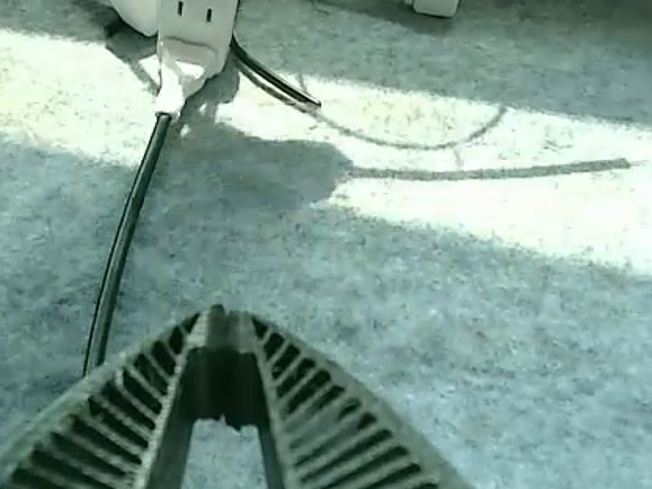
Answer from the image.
What's the camera depth reading for the point at [635, 284]? A rough figure will do. -> Approximately 0.25 meters.
How far is the point at [563, 198] from me, looking through this camera? A rough figure will do. -> Approximately 0.27 meters.
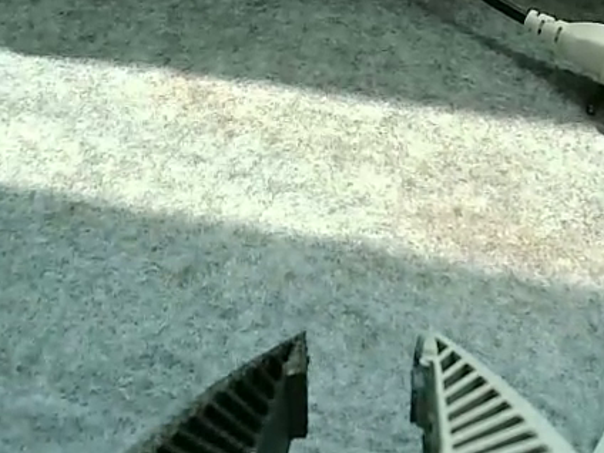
What's the camera depth reading for the point at [436, 133]? A rough figure will do. -> Approximately 0.24 meters.
How far is the point at [504, 363] from me, looking through this camera? A rough figure will do. -> Approximately 0.18 meters.
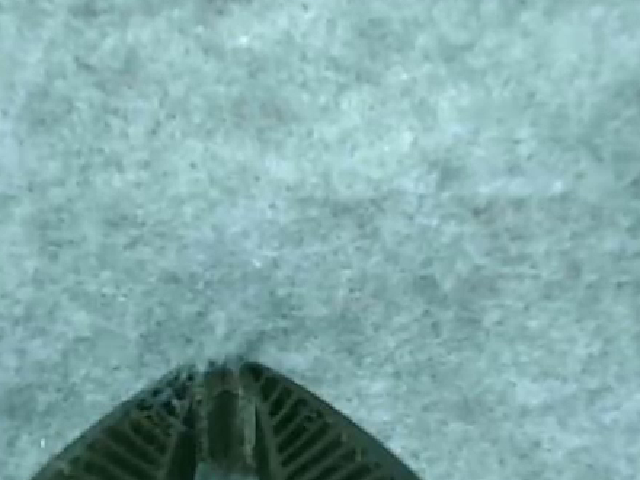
What's the camera depth reading for the point at [371, 252]? A rough figure will do. -> Approximately 0.11 meters.
How far is the point at [102, 191] from me, looking through this camera? A rough figure will do. -> Approximately 0.11 meters.
